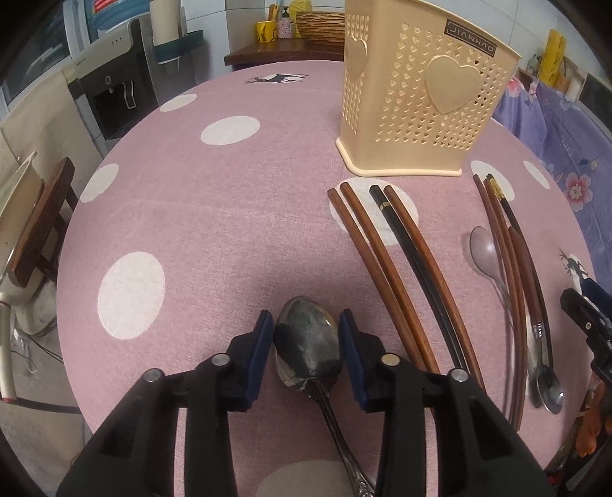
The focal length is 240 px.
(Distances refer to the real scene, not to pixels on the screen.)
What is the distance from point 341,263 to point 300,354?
70mm

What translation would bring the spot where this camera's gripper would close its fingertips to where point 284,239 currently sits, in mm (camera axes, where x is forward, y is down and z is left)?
(26, -46, 14)

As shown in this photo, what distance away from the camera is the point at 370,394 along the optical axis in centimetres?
5.9

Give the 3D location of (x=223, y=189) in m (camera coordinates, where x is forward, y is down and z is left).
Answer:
(0.182, -0.056, 0.069)

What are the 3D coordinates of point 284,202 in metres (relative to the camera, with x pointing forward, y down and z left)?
(0.173, -0.041, 0.017)

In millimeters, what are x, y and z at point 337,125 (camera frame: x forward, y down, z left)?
(237, -150, -35)

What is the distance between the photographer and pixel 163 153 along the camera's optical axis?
0.708 feet

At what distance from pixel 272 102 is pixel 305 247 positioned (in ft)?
0.797

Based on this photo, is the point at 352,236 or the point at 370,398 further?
the point at 352,236

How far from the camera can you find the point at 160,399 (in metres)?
0.051

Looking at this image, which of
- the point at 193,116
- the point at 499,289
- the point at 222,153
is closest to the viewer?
the point at 499,289

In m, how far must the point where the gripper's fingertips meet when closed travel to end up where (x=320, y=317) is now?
0.025

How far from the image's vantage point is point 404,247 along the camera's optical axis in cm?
15.2

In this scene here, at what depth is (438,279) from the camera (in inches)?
5.43

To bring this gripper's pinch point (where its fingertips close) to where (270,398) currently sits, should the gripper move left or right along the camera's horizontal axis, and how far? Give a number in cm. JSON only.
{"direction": "left", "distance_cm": 1.9}

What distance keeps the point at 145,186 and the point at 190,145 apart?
70 mm

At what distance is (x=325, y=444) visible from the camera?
0.094 metres

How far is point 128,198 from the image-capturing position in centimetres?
18.1

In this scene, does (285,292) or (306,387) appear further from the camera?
(285,292)

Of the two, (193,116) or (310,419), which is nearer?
(310,419)

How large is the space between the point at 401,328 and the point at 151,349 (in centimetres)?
15.3

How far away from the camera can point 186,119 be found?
0.259 m

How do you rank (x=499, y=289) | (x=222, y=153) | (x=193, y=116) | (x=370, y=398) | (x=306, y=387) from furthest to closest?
(x=193, y=116) > (x=222, y=153) > (x=499, y=289) > (x=306, y=387) > (x=370, y=398)

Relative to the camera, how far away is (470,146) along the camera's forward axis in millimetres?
168

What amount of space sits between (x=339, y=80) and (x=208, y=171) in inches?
12.25

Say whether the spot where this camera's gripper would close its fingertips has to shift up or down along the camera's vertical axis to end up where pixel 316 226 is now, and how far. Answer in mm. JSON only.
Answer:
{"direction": "up", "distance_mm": 55}

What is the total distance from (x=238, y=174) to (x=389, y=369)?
186mm
